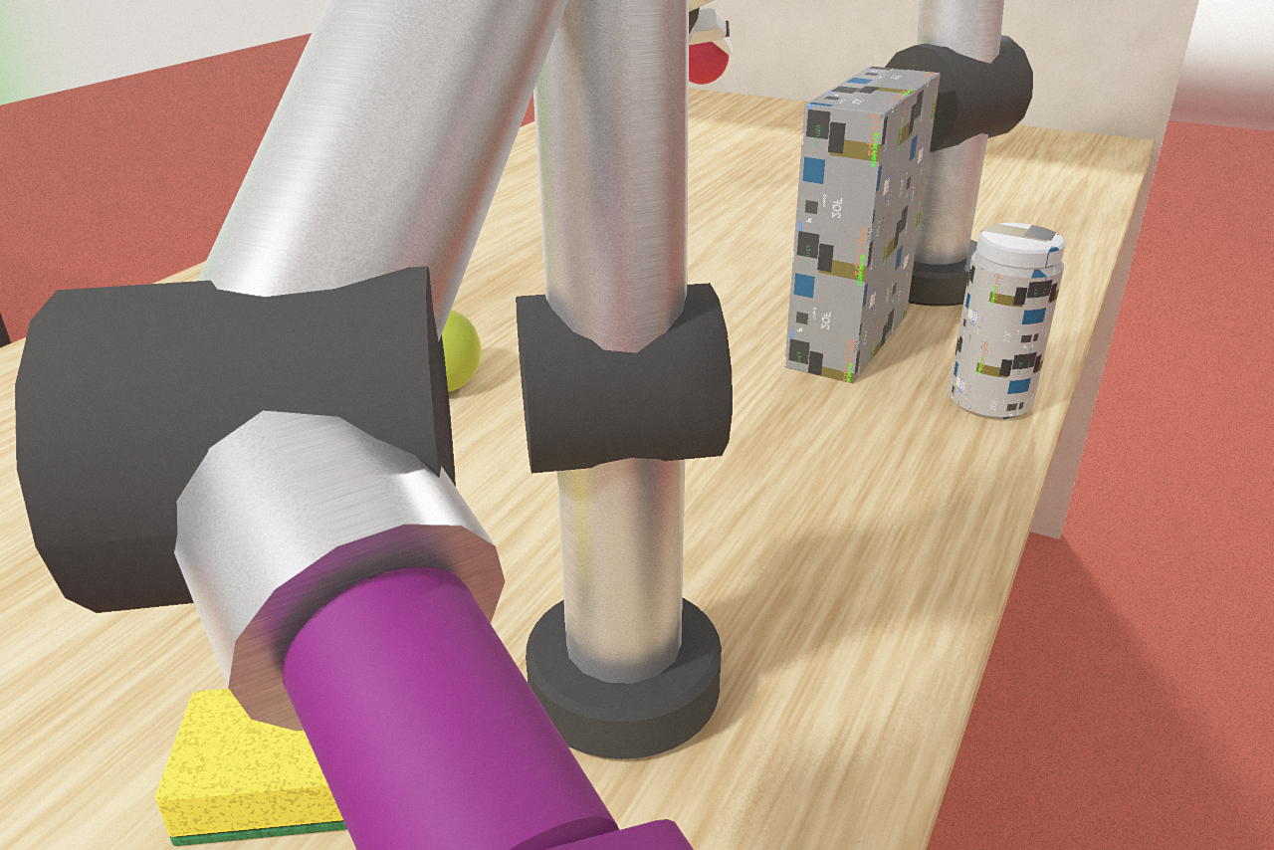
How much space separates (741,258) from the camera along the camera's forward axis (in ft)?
3.688

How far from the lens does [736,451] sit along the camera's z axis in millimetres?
783

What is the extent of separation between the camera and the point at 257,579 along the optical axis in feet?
0.656

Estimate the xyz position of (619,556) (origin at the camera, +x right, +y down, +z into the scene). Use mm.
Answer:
(-8, 63, 484)

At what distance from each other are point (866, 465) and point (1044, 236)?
0.220 metres

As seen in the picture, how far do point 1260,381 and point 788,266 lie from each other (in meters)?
1.859

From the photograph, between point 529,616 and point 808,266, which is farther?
point 808,266

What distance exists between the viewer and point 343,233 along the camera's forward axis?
248mm

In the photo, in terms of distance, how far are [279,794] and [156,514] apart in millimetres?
299

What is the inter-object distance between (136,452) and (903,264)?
804 millimetres

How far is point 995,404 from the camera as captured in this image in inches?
31.82

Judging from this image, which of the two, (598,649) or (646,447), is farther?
(598,649)

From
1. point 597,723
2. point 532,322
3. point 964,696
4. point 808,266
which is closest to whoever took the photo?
point 532,322

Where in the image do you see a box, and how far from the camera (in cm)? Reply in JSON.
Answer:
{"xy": [857, 218], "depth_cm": 80.4}

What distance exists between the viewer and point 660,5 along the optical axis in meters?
0.374

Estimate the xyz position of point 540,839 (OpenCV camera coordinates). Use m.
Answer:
(-0.016, 0.069, 0.170)

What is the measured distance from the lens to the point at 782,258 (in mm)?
1123

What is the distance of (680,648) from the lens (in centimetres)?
54.8
